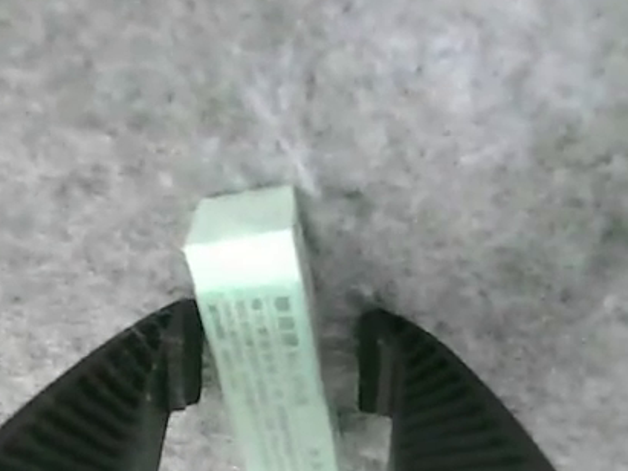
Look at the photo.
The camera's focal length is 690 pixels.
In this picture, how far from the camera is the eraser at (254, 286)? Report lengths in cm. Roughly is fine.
12 cm

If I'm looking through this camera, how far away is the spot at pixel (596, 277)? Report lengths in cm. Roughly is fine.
14 cm

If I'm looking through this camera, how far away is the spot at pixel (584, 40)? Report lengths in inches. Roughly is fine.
5 in

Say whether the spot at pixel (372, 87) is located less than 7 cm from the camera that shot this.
no

